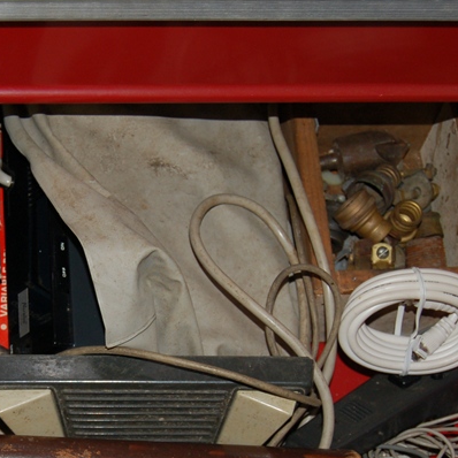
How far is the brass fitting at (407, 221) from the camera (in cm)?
84.9
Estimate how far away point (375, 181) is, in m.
0.84
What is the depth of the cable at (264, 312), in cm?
78.3
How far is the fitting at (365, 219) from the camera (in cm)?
84.2
